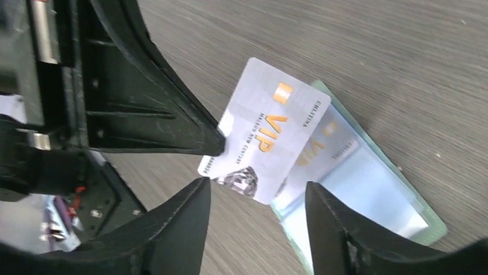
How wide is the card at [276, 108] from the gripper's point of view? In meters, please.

0.05 meters

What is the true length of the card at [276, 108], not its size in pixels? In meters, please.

0.08 meters

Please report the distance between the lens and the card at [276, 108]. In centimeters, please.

19 centimeters

